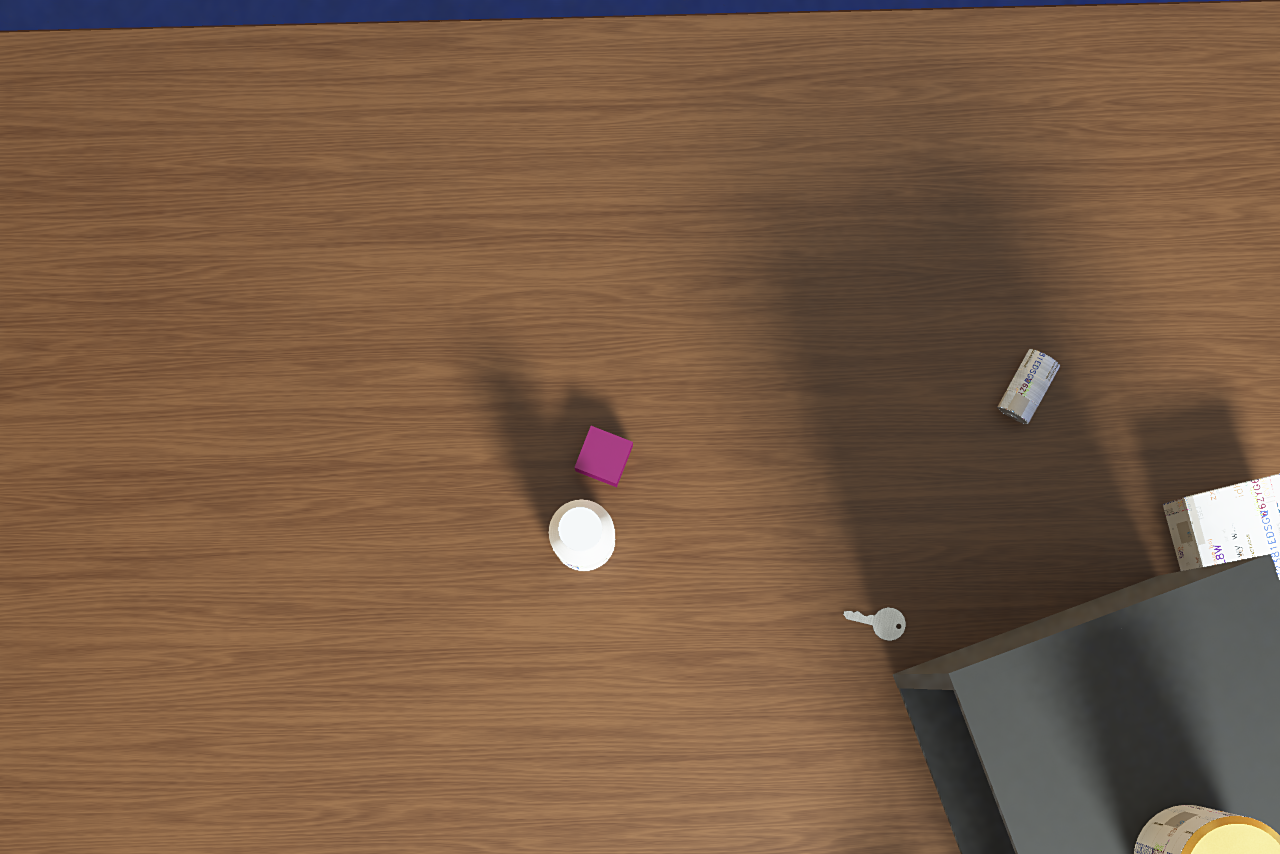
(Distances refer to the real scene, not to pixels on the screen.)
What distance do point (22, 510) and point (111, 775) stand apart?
0.681 ft

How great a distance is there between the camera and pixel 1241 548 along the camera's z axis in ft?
5.469

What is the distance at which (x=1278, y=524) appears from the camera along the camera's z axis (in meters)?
1.669

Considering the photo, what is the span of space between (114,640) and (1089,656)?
2.393 ft

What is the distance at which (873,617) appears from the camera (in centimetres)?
172.8

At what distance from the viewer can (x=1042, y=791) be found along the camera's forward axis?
4.632 ft

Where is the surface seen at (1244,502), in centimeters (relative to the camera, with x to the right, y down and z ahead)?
(43.2, 5.4, 167.0)

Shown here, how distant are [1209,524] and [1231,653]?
0.261m

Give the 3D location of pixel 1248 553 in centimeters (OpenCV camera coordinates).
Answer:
(43.4, 9.0, 166.6)

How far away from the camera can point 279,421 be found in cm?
174.5

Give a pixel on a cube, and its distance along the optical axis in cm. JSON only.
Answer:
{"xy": [603, 456], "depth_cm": 171.0}

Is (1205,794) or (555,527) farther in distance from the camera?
(555,527)

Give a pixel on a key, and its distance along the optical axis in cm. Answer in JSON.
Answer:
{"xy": [881, 622], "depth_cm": 172.8}

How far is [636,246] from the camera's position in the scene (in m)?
1.760

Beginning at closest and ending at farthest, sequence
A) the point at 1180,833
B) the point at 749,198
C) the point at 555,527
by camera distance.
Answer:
the point at 1180,833 → the point at 555,527 → the point at 749,198

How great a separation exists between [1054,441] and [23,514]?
77.0 cm

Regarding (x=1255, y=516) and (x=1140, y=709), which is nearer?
(x=1140, y=709)

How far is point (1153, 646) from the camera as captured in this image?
1.421 meters

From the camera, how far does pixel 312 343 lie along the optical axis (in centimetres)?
175.1
